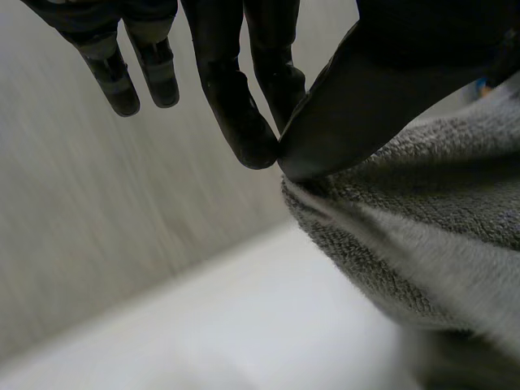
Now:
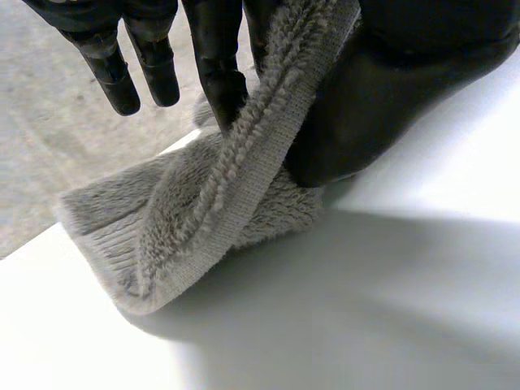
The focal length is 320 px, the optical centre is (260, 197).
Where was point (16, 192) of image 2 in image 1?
[131, 258]
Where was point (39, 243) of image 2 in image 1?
[139, 310]
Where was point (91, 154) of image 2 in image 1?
[193, 235]
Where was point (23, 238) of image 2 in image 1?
[124, 297]
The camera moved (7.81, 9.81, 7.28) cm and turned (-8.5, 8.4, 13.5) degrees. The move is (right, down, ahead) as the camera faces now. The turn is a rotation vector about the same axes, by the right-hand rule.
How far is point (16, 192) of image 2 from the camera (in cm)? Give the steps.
Match in image 1: (131, 258)
Lens distortion: small
With the camera's turn undone = (131, 258) rotated by (8.5, -8.4, -13.5) degrees = (91, 248)
Parallax in x = 91 - 16 = 75 px
Pixels from centre = 91 - 260 = -169 px
Depth = (focal length · move right - pixels from centre · move ahead) / parallax = (320 · 7.81 - (-169) · 7.28) / 75 = (2499.2 - (-1230.32)) / 75 = 3729.52 / 75 = 49.7 cm
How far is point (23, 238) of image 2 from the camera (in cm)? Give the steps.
Match in image 1: (124, 297)
Lens distortion: small
With the camera's turn undone = (124, 297) rotated by (8.5, -8.4, -13.5) degrees = (96, 287)
Parallax in x = 96 - 23 = 73 px
Pixels from centre = 96 - 260 = -164 px
Depth = (focal length · move right - pixels from centre · move ahead) / parallax = (320 · 7.81 - (-164) · 7.28) / 73 = (2499.2 - (-1193.92)) / 73 = 3693.12 / 73 = 50.6 cm
